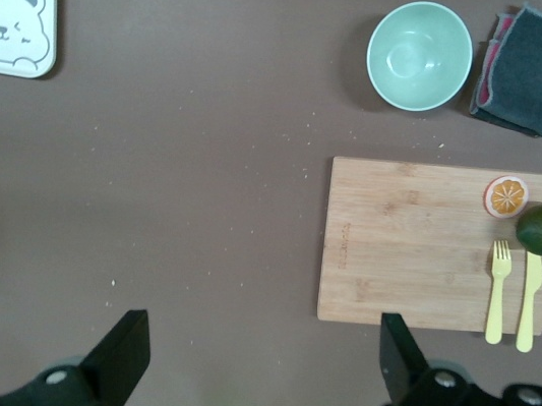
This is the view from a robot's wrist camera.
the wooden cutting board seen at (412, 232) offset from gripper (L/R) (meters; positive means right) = 0.174
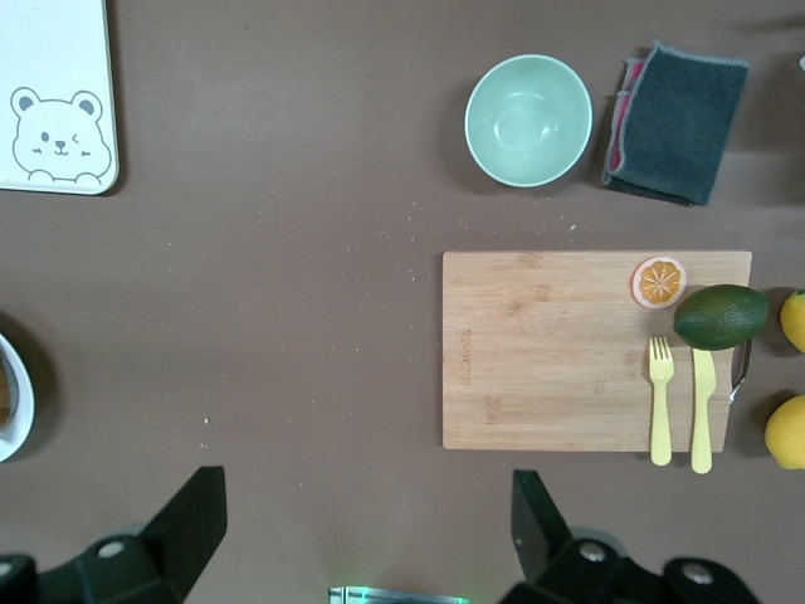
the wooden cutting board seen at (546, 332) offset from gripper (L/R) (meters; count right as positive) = 0.172
